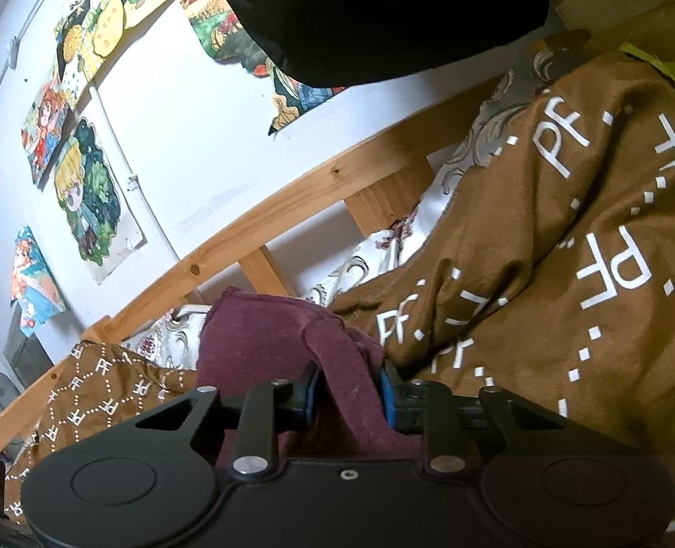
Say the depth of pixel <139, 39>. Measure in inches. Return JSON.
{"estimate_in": 18.9}
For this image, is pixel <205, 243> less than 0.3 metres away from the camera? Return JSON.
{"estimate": false}
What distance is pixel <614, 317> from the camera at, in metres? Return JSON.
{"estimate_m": 0.092}
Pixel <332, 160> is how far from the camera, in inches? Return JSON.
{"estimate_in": 16.8}
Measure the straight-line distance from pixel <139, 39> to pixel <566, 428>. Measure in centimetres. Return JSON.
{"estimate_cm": 82.9}
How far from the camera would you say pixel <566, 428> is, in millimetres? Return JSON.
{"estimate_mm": 58}
